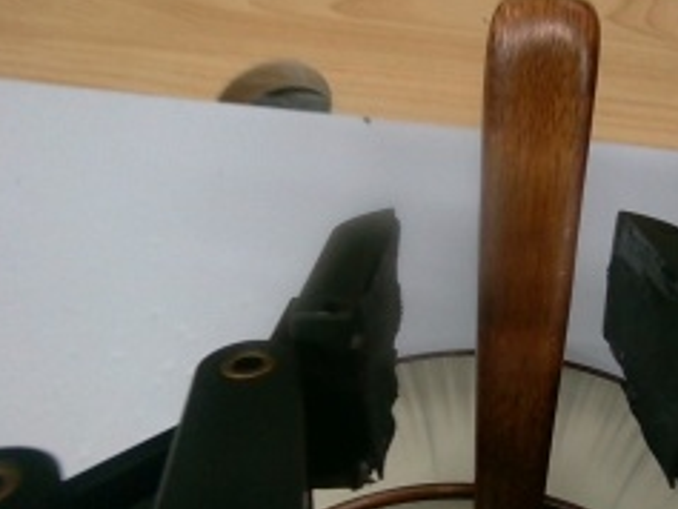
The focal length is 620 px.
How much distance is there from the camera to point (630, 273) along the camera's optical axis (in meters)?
0.089

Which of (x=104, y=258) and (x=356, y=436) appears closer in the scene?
(x=356, y=436)

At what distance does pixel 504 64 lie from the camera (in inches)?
2.43

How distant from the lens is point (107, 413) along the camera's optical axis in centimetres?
20.0

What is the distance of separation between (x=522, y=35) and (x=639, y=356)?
5.2 centimetres

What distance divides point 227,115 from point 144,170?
0.116 feet

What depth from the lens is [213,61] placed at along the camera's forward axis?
0.283m

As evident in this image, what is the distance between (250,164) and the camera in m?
0.227

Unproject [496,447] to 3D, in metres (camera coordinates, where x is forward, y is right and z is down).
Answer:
(0.074, 0.019, 0.023)

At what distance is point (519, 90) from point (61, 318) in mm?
193

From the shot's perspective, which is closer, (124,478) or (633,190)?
(124,478)

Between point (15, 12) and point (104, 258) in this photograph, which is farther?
point (15, 12)

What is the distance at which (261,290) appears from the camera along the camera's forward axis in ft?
0.675

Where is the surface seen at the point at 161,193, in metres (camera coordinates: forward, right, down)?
(0.231, -0.061, -0.022)

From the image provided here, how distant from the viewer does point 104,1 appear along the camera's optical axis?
31.4 cm

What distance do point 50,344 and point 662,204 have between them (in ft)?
0.658

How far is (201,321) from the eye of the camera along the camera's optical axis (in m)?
0.206
